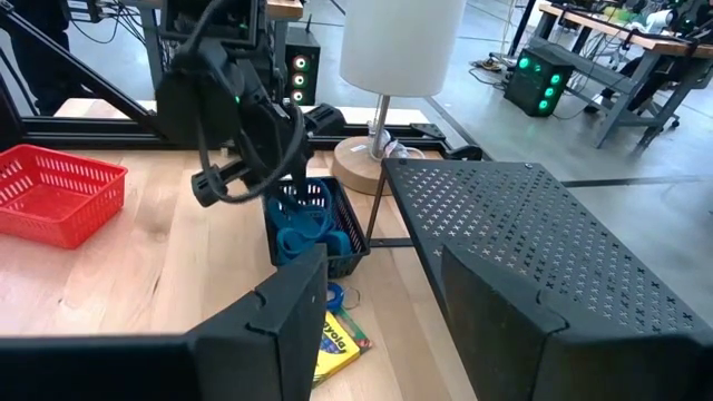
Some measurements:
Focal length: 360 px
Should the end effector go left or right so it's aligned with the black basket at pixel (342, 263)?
Left
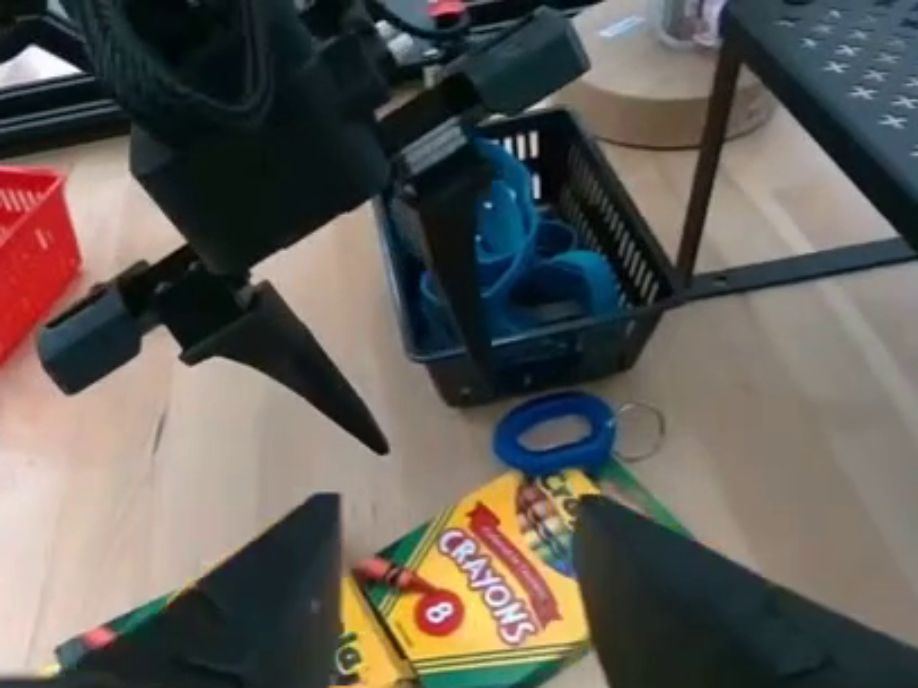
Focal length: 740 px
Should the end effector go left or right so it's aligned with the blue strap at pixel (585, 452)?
Right
